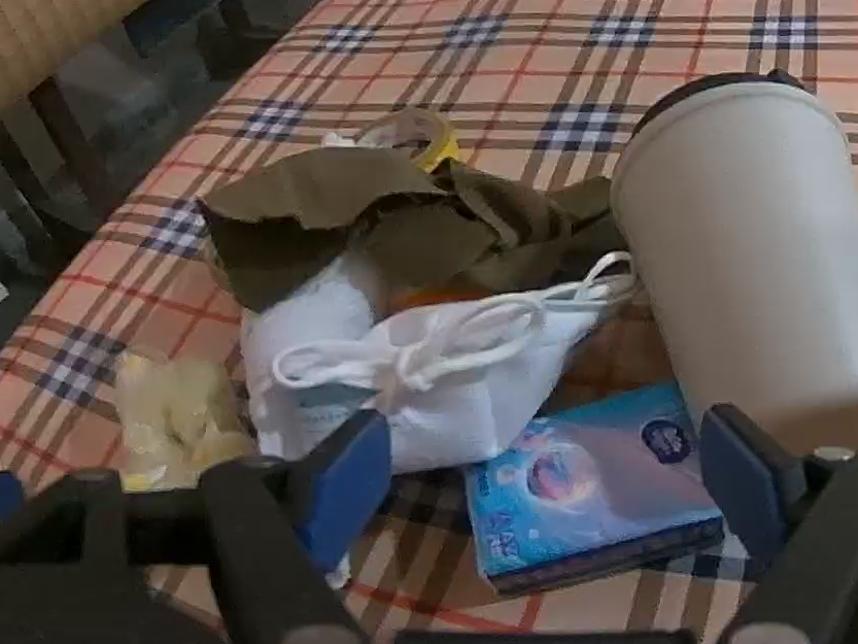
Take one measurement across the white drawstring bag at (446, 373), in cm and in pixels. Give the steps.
True size ≈ 10.0 cm
Endpoints: (251, 407), (569, 353)
Apparent size = √((569 - 251)² + (407 - 353)²) = 323 px
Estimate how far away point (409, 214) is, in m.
0.27
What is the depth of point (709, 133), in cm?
23.8
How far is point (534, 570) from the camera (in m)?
0.21
